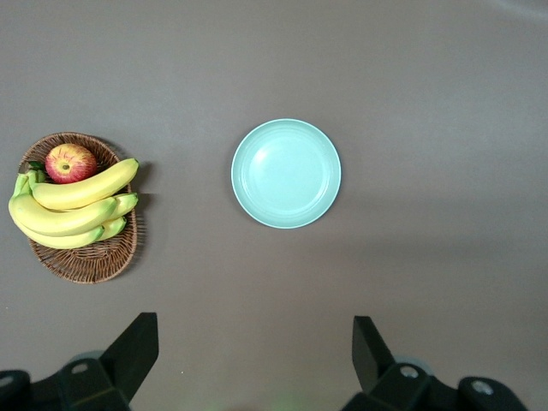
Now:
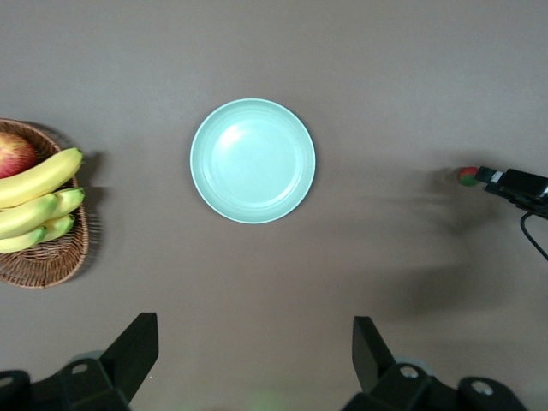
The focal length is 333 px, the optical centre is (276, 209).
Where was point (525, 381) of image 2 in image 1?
[534, 384]
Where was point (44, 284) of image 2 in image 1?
[94, 280]
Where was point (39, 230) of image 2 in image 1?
[99, 229]
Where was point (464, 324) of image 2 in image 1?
[474, 327]
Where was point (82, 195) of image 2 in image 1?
[136, 199]
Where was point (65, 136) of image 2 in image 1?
[121, 149]
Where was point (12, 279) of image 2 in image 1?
[66, 275]
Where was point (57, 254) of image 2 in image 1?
[106, 254]
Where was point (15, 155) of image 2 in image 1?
[83, 163]
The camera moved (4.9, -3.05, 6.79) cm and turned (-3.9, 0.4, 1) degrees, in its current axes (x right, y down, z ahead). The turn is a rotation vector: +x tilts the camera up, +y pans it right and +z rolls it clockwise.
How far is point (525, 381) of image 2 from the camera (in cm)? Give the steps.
In image 1: (534, 384)
Lens distortion: small
Corrected for the turn = (534, 384) rotated by (3.9, -0.4, -1) degrees = (525, 351)
Disparity in y = 351 - 381 = -30 px
Pixels from centre = 351 - 209 = 142 px
Depth = (focal length * move down - pixels from centre * move ahead) / disparity = (333 * (-3.05) - 142 * 6.79) / (-30) = (-1015.65 - 964.18) / (-30) = -1979.83 / (-30) = 66.0 cm
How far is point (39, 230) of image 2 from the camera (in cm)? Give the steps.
In image 1: (99, 229)
Lens distortion: small
Corrected for the turn = (99, 229) rotated by (3.9, -0.4, -1) degrees = (97, 209)
Disparity in x = 97 - 39 = 58 px
Pixels from centre = 97 - 276 = -179 px
Depth = (focal length * move right - pixels from centre * move ahead) / disparity = (333 * 4.9 - (-179) * 6.79) / 58 = (1631.7 - (-1215.41)) / 58 = 2847.11 / 58 = 49.1 cm
